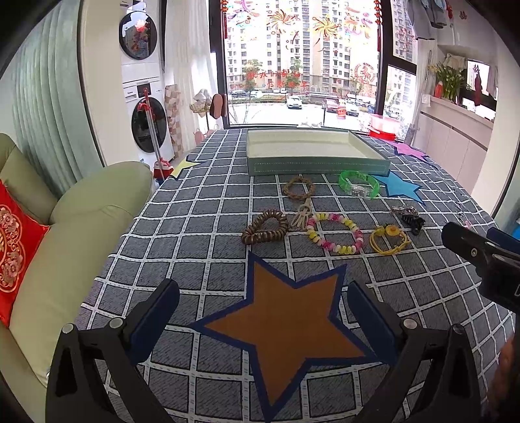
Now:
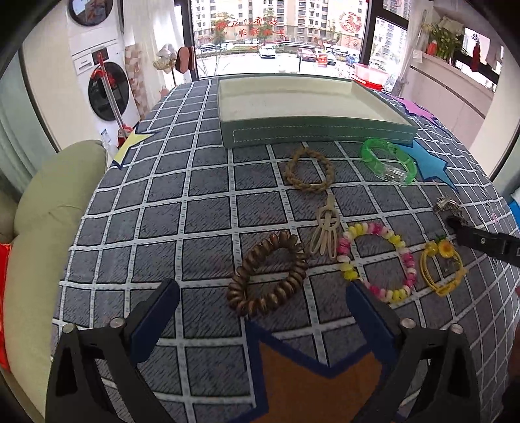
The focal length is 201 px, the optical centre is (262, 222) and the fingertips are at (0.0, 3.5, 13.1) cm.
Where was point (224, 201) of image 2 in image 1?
[245, 201]
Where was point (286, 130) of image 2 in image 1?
[289, 165]
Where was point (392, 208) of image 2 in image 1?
[353, 209]
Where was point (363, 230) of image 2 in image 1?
[325, 216]
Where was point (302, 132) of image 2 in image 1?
[300, 167]
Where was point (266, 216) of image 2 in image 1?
[268, 208]
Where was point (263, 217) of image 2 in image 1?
[266, 209]
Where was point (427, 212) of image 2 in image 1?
[384, 214]
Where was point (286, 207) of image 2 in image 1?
[281, 205]
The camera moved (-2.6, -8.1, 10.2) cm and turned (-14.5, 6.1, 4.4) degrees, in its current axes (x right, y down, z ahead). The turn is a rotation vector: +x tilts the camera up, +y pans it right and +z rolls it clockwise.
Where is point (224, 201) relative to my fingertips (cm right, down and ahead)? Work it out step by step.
In image 1: (245, 201)
Lens distortion: small
Without the rotation = (245, 201) rotated by (14.5, -6.1, -4.4) degrees = (218, 149)
Parallax in y = 149 - 201 = -52 px
Pixels from centre = 149 - 222 = -73 px
Depth = (focal length * move down - pixels from centre * move ahead) / parallax = (201 * (-8.1) - (-73) * 10.2) / (-52) = (-1628.1 - (-744.6)) / (-52) = -883.5 / (-52) = 17.0 cm
Right of the camera = (x - centre x) * depth / focal length = (224 - 262) * 17.0 / 201 = -3.2 cm
Down from the camera = (y - centre y) * depth / focal length = (201 - 222) * 17.0 / 201 = -1.8 cm
Offset = (right, down, depth) - fingertips = (-3.2, -1.8, 17.0) - (0.0, 3.5, 13.1) = (-3.2, -5.3, 3.9) cm
Between the fingers? no
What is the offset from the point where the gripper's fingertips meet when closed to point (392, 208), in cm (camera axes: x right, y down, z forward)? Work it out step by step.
In image 1: (353, 209)
Lens distortion: too large to triangulate
Depth by eye ≈ 16.3 cm
Right of the camera ≈ 12.4 cm
Down from the camera ≈ -1.4 cm
Offset = (right, down, depth) - fingertips = (12.4, -1.4, 16.3) - (0.0, 3.5, 13.1) = (12.4, -4.9, 3.2) cm
Between the fingers? no
